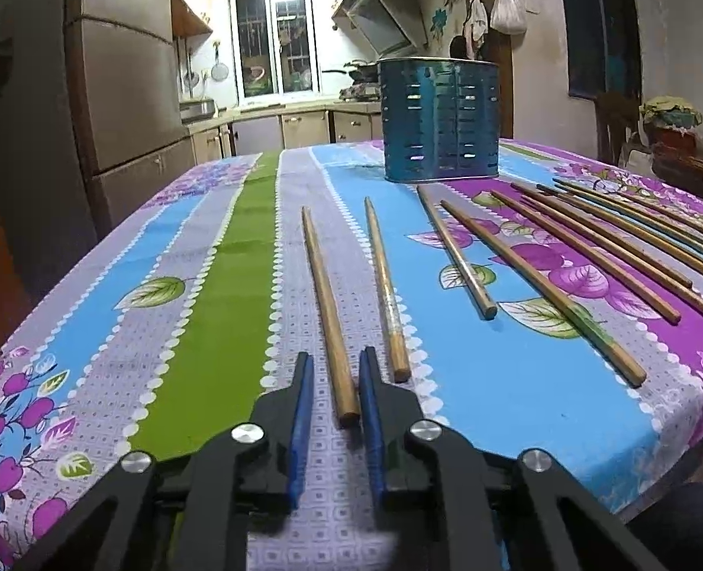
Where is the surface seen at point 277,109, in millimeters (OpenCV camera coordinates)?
(-595, -1446, 2693)

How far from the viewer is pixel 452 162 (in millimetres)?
381

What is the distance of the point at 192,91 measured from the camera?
2761 millimetres

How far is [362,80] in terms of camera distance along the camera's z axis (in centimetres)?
211.5

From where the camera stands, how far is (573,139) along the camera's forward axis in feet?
4.722

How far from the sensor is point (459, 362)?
0.436ft

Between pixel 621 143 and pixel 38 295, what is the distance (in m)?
2.494

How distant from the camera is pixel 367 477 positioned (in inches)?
3.70

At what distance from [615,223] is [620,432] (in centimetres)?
23.8

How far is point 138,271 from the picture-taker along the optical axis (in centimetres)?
22.8

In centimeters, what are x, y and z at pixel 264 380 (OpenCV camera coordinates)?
(-3.2, 3.6, 13.1)

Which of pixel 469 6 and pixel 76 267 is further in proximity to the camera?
pixel 469 6

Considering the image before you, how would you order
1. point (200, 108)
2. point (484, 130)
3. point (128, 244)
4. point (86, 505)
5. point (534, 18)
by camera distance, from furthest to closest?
point (200, 108), point (534, 18), point (484, 130), point (128, 244), point (86, 505)

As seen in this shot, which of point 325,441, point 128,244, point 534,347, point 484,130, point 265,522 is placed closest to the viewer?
point 265,522

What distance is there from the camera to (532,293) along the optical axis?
171mm

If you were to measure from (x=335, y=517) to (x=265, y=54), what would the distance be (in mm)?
3690

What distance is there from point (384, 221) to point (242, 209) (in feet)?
0.480

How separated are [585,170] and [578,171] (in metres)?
0.016

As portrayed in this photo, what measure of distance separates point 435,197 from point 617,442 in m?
0.276

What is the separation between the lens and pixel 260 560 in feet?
0.232

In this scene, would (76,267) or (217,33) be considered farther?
(217,33)

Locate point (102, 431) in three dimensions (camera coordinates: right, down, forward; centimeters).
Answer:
(-9.2, 5.5, 10.4)

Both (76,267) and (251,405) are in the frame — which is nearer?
(251,405)
